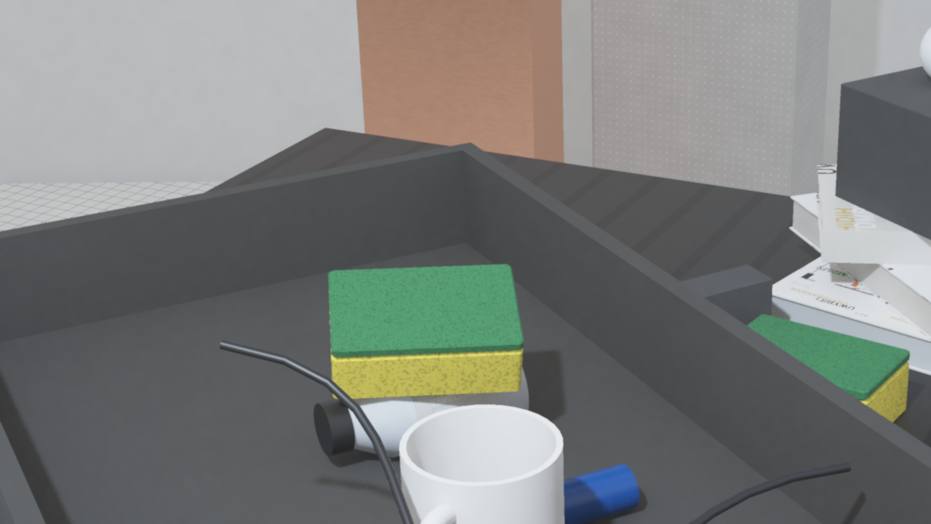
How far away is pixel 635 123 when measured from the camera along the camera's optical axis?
8.212 feet

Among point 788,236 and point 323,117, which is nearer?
point 788,236

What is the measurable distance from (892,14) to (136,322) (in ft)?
7.805

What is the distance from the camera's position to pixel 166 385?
103.2 centimetres

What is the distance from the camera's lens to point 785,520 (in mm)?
863

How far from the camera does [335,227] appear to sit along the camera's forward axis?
1175 mm

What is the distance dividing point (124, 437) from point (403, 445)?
25.9 centimetres

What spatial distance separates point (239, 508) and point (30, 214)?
253.5 centimetres

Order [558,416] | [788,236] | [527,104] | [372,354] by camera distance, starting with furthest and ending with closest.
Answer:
[527,104] → [788,236] → [558,416] → [372,354]

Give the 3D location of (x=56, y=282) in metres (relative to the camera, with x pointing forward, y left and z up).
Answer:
(1.101, 0.270, -0.013)

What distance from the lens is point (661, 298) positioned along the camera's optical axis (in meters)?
0.969

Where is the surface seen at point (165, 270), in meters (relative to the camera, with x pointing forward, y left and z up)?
(1.131, 0.203, -0.006)

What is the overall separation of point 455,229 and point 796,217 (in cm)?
24.4

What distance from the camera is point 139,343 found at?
3.570ft

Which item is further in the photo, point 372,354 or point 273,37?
point 273,37

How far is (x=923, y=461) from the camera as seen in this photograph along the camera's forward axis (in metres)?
0.773

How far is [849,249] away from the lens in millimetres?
1051
